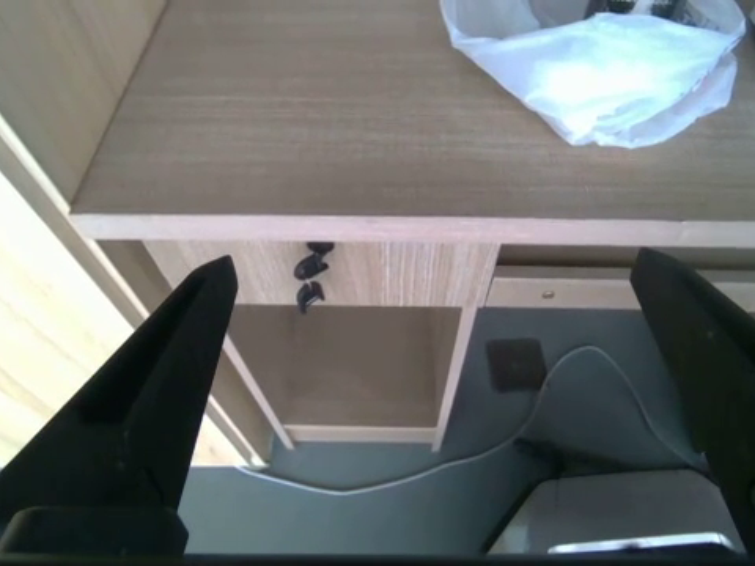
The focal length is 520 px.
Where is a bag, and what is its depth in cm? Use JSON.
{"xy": [620, 76], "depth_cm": 34.4}
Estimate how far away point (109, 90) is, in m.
0.393
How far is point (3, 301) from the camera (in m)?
0.419
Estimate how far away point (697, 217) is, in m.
0.348
